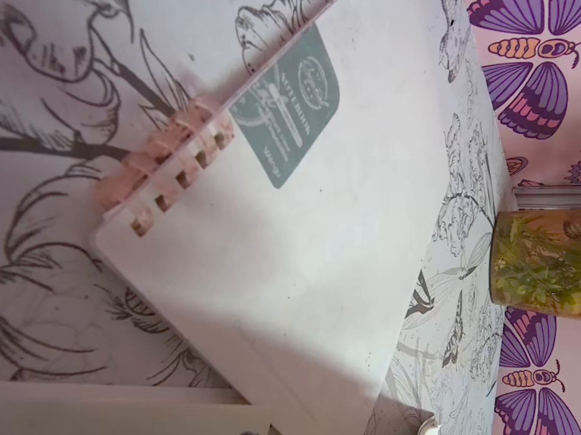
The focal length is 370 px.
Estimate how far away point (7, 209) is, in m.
0.081
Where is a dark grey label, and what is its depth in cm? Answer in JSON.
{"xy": [283, 112], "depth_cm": 14.2}
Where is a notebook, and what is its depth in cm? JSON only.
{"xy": [268, 225], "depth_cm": 13.9}
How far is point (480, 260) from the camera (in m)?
0.499
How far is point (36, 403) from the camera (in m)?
0.088
